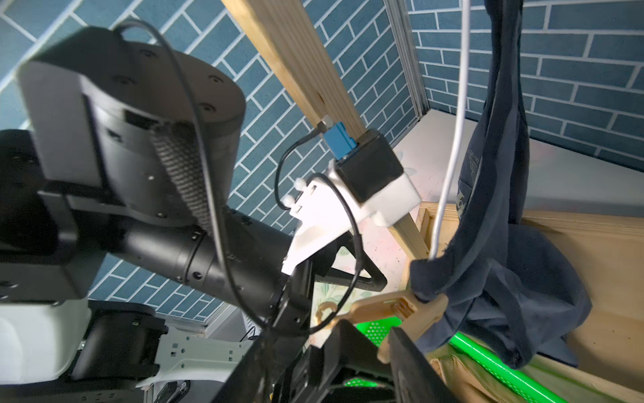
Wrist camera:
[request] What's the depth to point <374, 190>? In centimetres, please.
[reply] 11.9 centimetres.
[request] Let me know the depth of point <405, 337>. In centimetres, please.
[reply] 8.4 centimetres.
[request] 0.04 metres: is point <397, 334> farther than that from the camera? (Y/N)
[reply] Y.
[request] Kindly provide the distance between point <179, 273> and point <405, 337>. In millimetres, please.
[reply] 128 millimetres.
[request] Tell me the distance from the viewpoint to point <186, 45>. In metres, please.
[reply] 0.407 metres.
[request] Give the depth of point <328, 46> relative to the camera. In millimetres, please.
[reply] 534 millimetres.
